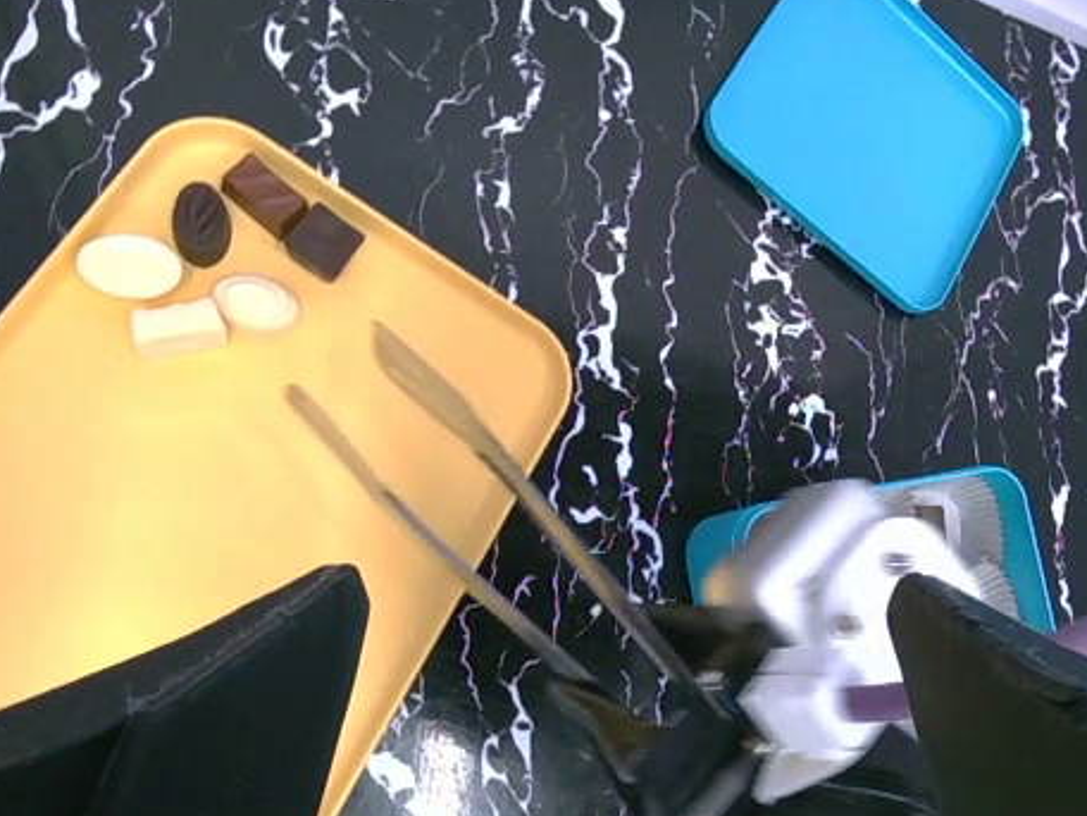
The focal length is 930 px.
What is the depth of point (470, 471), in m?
0.448
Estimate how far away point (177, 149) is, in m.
0.415
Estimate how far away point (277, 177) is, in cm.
41.9
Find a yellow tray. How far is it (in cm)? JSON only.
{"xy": [87, 561], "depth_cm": 38.0}
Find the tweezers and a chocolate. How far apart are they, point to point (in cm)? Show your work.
Tweezers: at (518, 478), depth ≈ 45.3 cm
Chocolate: at (201, 220), depth ≈ 40.4 cm
Difference in the image plane ≈ 17.5 cm
Depth difference = 45.3 − 40.4 = 4.9 cm
Straight-line distance = √(difference in the image plane² + depth difference²) = √(17.5² + 4.9²) = 18.2 cm
